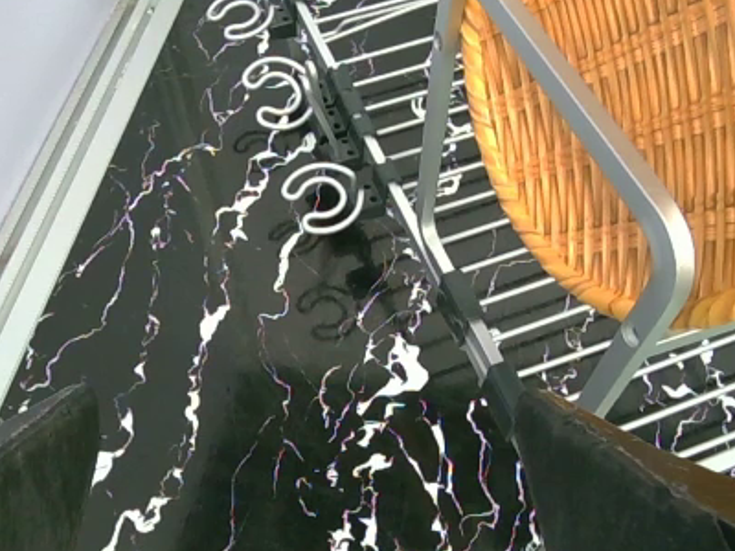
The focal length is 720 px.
With col = int(2 * x / width), which index would the orange woven plate at (721,2) get, column 1 or column 0?
Answer: column 1
If the robot shifts sideways to the camera's right, does it go away from or toward the orange woven plate at (721,2)?
Answer: toward
